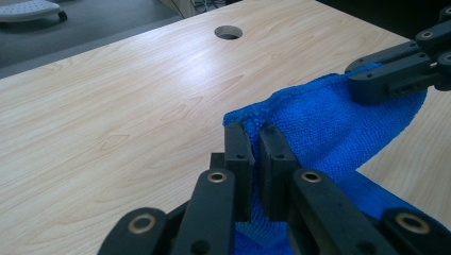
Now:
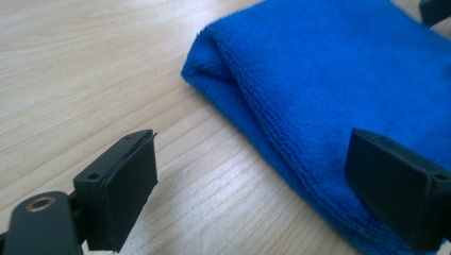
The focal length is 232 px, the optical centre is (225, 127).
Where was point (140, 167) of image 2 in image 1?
on the gripper
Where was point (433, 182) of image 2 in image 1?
on the gripper
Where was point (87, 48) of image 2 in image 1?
hidden
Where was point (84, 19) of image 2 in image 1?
[129, 182]
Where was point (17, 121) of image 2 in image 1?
out of view
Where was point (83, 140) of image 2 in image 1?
out of view
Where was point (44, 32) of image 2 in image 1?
[99, 199]
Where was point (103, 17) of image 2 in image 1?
[145, 179]
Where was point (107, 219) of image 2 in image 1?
on the gripper
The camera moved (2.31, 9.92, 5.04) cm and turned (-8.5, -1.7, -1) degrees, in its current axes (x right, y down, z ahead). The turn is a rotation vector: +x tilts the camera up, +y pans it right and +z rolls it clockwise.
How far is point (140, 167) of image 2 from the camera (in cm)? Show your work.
Same point in image 1: it moves with the camera, so can't triangulate
Depth: about 8.1 cm
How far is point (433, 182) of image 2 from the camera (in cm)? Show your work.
Same point in image 1: it moves with the camera, so can't triangulate
Depth: about 5.9 cm
